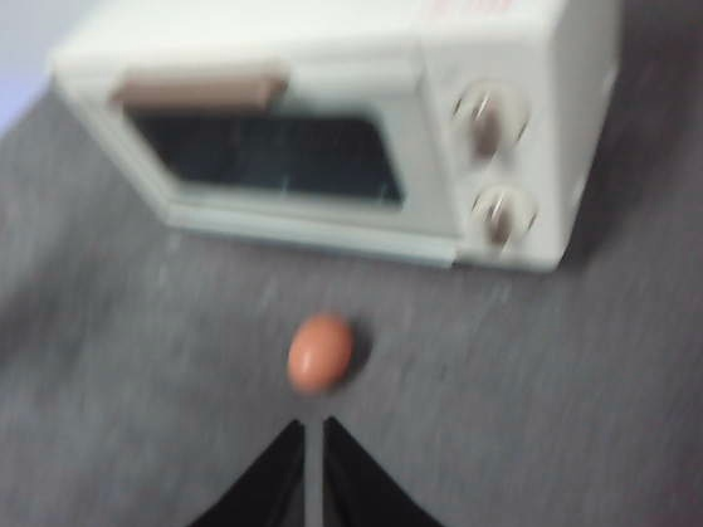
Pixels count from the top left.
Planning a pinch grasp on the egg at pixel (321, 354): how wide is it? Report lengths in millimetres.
42
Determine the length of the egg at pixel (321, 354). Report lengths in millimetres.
60
